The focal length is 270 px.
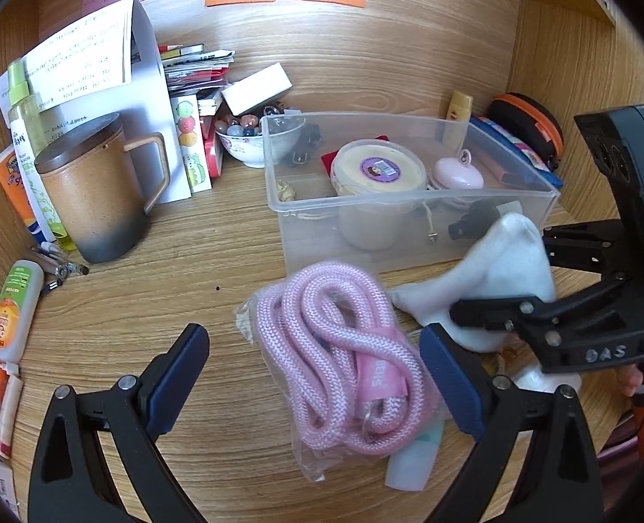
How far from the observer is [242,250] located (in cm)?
21.0

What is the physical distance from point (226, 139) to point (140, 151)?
0.319ft

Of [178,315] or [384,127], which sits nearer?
[178,315]

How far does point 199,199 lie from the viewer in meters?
0.256

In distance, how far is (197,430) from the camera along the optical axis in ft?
0.376

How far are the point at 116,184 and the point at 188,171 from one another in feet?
0.307

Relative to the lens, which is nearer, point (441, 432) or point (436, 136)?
point (441, 432)

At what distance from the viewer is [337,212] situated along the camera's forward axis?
0.463ft

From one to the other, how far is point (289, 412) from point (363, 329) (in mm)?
62

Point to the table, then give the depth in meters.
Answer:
(150, 319), 0.159 meters

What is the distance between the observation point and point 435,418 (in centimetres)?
11.4

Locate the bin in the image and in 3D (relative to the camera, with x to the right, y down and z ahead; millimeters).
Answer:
(402, 231), at (52, -19, 166)

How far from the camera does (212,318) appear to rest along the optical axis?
0.546 feet

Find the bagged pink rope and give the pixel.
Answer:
(341,352)

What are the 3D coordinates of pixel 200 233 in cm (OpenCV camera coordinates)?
(-10.8, -2.4, 22.1)

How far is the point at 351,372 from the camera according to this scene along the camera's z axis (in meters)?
0.120

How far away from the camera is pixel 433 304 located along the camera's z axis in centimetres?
14.4

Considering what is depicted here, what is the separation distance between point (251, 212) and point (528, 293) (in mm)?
230

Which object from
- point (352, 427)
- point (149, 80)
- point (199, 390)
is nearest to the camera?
point (352, 427)

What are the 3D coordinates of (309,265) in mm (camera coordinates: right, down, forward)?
(-8, 2, 174)
